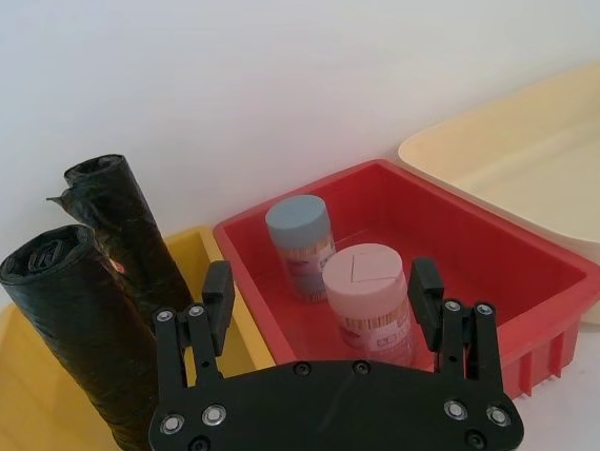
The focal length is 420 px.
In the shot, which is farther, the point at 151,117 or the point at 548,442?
the point at 151,117

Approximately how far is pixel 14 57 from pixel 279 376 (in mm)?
307

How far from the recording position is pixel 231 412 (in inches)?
4.24

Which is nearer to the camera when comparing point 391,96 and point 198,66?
point 198,66

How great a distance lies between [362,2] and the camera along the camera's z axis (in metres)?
0.375

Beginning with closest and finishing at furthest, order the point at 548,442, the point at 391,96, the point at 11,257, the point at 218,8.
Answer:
the point at 11,257 → the point at 548,442 → the point at 218,8 → the point at 391,96

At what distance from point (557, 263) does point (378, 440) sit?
0.207 m

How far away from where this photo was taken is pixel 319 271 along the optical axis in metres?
0.342

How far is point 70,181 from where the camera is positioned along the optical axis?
0.928 ft

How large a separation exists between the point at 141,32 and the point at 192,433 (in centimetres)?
30.9

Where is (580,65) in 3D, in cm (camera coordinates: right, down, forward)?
(34.1, -19.4, 49.4)

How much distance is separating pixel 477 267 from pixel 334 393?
0.811 ft

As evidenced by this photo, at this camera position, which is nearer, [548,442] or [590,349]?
[548,442]

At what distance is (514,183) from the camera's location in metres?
0.449

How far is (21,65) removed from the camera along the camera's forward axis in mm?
295

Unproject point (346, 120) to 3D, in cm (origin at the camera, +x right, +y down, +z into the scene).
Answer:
(4.7, -10.5, 41.5)

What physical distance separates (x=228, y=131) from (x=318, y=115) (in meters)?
0.089

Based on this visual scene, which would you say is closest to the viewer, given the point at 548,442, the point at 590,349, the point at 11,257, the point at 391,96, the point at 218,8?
the point at 11,257

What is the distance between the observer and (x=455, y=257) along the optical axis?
342 mm

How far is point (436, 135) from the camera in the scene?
43.3 cm

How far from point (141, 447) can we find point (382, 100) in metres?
0.361

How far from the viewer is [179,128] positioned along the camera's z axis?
13.91 inches

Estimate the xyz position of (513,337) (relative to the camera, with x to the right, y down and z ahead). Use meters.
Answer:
(0.113, 0.059, 0.215)
